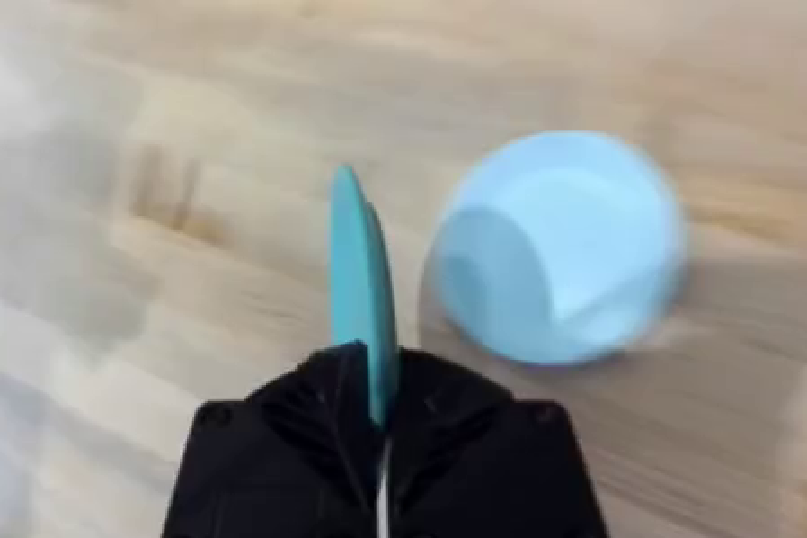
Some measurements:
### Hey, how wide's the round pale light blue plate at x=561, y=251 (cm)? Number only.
11.8

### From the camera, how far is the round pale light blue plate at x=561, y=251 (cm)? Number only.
32.4

